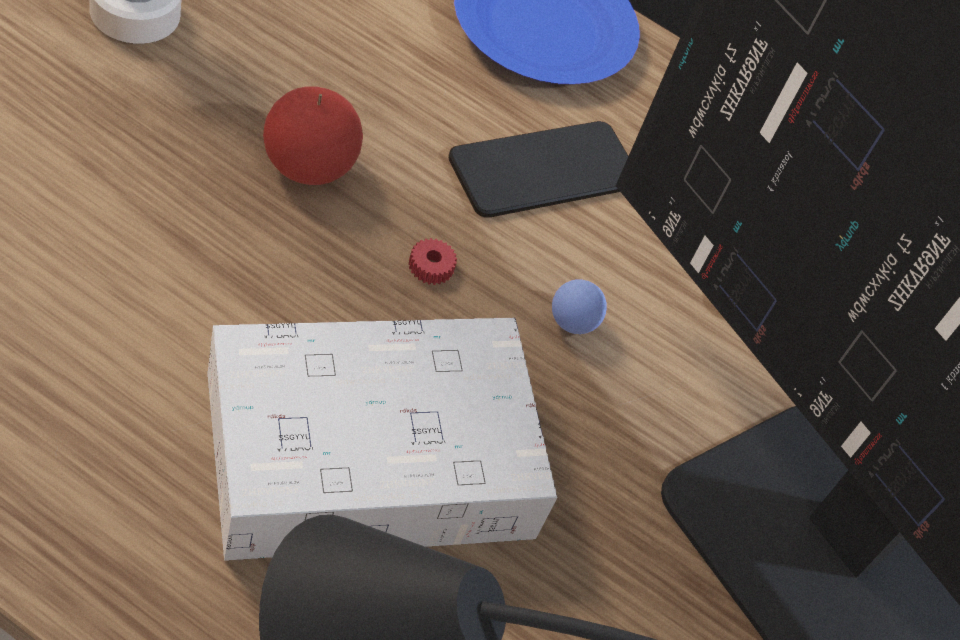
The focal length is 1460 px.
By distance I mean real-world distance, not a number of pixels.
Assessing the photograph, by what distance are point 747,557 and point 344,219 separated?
1.344 feet

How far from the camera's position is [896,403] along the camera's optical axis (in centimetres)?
95.2

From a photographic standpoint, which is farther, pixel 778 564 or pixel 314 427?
pixel 778 564

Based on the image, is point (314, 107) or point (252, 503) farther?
point (314, 107)

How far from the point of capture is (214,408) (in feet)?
3.34

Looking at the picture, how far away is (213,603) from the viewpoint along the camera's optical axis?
37.83 inches

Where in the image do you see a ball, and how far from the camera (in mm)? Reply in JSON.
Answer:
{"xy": [579, 306], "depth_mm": 1123}

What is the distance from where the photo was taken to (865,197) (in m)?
0.91

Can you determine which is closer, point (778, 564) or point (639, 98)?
point (778, 564)

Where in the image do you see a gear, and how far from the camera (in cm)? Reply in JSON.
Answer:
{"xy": [429, 267], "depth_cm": 114.6}

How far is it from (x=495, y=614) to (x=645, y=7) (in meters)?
1.28

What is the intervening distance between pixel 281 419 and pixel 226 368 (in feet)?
0.18

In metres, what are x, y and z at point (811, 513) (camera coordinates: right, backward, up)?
(0.247, -1.091, -0.144)

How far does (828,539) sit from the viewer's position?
107.7 centimetres

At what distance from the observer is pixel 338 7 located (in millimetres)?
1314

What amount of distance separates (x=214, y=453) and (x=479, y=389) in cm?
19.1

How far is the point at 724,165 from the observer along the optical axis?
101.1 centimetres

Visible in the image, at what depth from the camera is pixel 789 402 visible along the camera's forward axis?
3.808 feet

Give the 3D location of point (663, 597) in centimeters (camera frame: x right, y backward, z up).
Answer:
(13.0, -103.5, -19.6)
